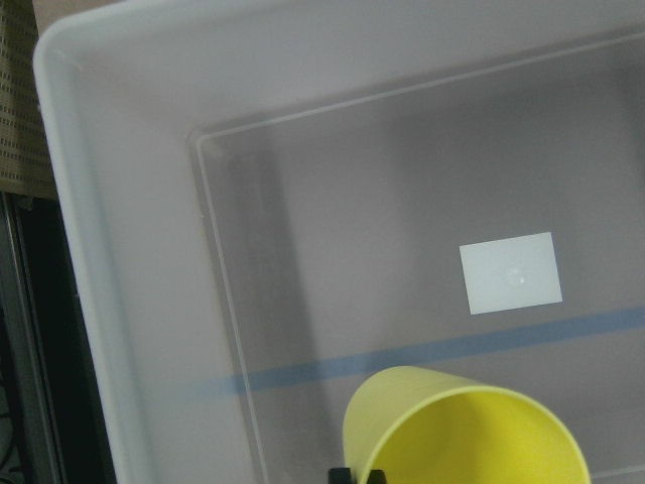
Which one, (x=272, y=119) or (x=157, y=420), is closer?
(x=157, y=420)

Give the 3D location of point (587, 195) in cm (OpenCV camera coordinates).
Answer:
(13.1, -2.5, 23.2)

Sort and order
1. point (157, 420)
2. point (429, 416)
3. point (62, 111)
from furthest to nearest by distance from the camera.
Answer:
point (429, 416) → point (157, 420) → point (62, 111)

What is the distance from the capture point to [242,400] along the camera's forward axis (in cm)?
24.4

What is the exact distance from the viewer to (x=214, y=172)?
248 mm

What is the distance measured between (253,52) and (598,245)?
186 millimetres

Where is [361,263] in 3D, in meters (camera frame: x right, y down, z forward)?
(0.020, 0.010, 0.241)

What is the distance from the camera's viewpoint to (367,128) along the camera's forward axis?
0.792 ft

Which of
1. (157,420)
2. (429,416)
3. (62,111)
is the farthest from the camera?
(429,416)

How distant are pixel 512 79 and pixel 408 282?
0.377 ft

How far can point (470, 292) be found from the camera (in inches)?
9.31

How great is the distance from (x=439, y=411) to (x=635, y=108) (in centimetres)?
17.8

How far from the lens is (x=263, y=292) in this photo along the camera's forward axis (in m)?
0.24

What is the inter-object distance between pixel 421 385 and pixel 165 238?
135 mm

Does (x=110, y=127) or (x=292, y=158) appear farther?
(x=292, y=158)

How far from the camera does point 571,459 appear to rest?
0.619ft

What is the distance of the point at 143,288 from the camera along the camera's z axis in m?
0.19

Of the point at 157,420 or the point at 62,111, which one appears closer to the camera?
the point at 62,111

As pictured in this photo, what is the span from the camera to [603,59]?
9.13 inches

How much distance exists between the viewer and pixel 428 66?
0.762 ft

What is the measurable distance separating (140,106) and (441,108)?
0.475 feet

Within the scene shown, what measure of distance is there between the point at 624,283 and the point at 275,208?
7.00 inches

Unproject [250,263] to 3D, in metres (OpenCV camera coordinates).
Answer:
(-0.038, 0.010, 0.246)
